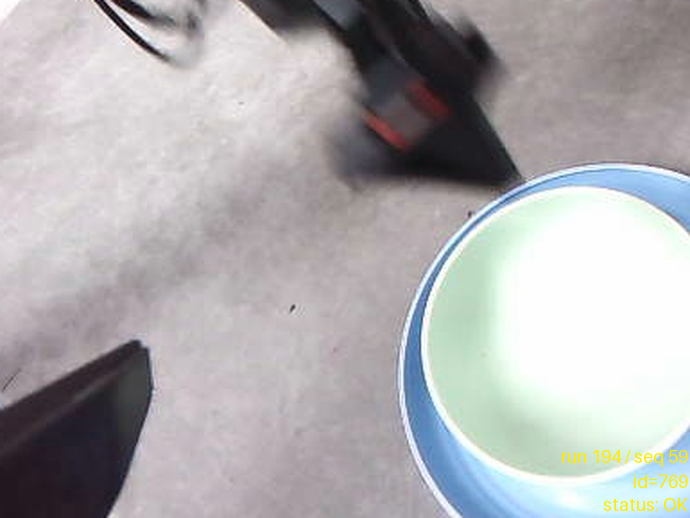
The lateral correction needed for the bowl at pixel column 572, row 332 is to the right.
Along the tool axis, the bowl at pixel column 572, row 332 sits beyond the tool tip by 24.7 cm.
